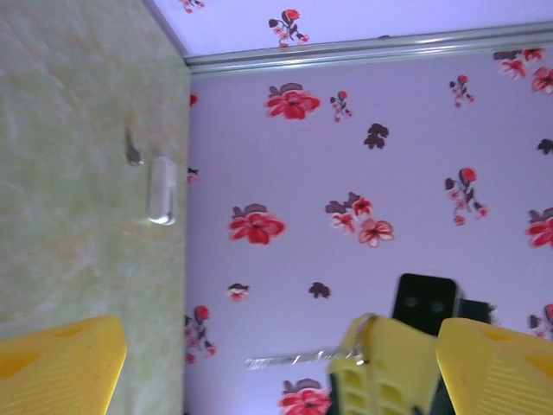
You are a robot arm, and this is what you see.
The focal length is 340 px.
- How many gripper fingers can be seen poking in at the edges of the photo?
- Two
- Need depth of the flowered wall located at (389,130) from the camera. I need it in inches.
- 27.5 in
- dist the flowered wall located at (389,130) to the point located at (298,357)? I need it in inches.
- 19.3 in
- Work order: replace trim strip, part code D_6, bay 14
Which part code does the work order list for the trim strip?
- D_6
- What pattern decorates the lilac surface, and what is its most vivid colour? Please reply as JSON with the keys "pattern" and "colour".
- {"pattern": "floral", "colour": "red"}
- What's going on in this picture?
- A gripper camera looks sideways at a mottled greenish surface with a small white object and a small dark item on it, next to a lilac wall with red flowers, while a yellow and black device with a thin metal rod shows near the bottom.
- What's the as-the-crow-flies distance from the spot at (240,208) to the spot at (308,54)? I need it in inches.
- 14.1 in
